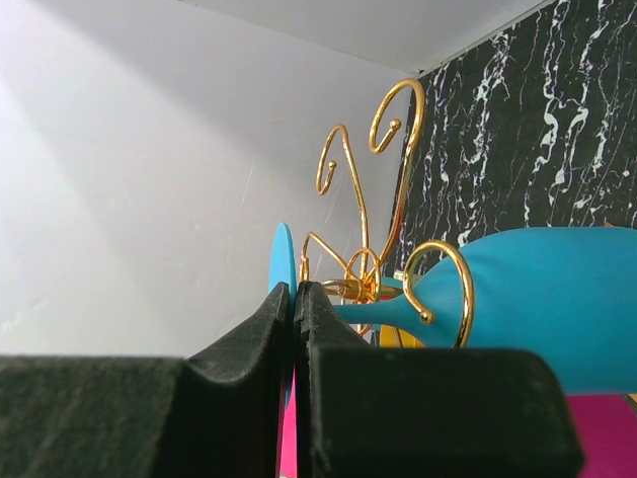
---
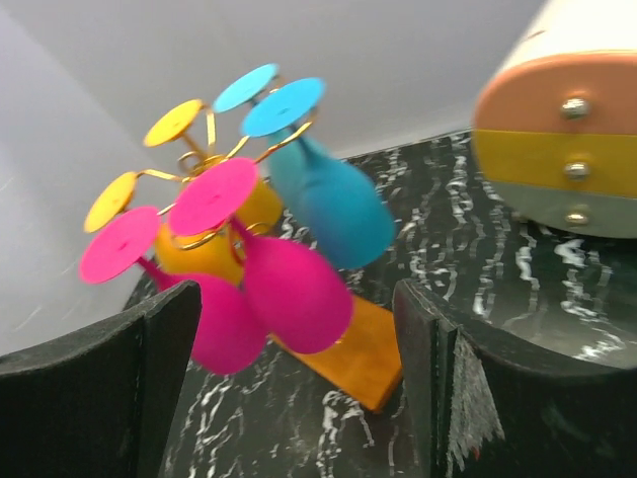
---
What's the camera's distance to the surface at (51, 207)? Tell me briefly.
About 31.9 in from the camera.
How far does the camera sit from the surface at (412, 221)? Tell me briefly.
About 25.5 in from the camera.
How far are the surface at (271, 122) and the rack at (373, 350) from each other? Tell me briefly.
About 12.7 in, straight-line.
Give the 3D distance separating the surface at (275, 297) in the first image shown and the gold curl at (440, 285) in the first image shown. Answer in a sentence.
It's about 3.2 in.
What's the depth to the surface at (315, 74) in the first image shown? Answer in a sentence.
It's 33.6 in away.
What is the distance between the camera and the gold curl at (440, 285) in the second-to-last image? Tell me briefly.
Looks like 6.6 in.
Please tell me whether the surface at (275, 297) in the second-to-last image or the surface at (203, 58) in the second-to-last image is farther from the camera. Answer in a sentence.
The farther one is the surface at (203, 58) in the second-to-last image.
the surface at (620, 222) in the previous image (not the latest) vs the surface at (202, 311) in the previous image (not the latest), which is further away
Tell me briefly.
the surface at (202, 311) in the previous image (not the latest)
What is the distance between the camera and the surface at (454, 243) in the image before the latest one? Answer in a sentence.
The surface at (454, 243) in the image before the latest one sits about 26.5 in away.
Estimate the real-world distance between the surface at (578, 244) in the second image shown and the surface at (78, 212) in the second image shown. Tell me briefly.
Approximately 36.3 in.
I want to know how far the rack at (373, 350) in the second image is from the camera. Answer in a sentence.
The camera is 20.1 in from the rack at (373, 350) in the second image.
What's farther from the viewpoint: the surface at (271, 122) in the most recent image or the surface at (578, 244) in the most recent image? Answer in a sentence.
My answer is the surface at (578, 244) in the most recent image.
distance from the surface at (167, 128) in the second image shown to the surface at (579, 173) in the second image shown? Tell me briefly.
Around 17.1 in.
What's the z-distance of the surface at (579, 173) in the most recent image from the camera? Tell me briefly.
Looks like 15.7 in.
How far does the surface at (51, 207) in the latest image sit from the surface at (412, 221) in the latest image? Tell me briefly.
Roughly 28.4 in.
